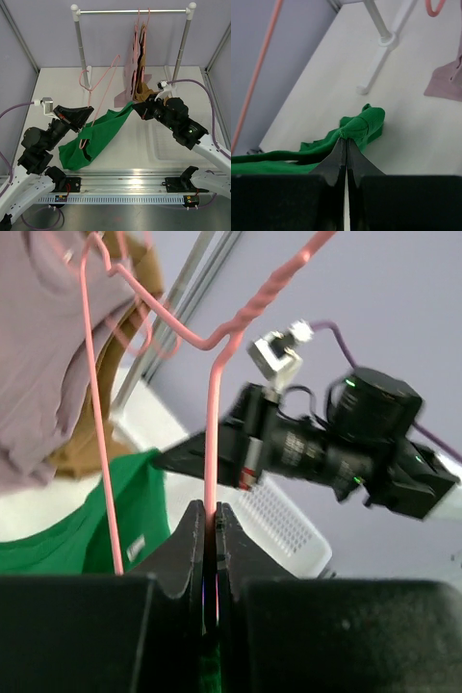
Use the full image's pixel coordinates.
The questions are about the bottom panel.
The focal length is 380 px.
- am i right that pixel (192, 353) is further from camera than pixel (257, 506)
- yes
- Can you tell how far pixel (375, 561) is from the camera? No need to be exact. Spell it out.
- eighty-six centimetres
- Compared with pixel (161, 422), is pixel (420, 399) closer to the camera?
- yes
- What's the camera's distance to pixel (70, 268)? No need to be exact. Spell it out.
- forty-four centimetres
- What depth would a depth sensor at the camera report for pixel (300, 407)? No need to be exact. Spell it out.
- ninety centimetres
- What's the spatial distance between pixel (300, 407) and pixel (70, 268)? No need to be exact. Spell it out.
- fifty-nine centimetres
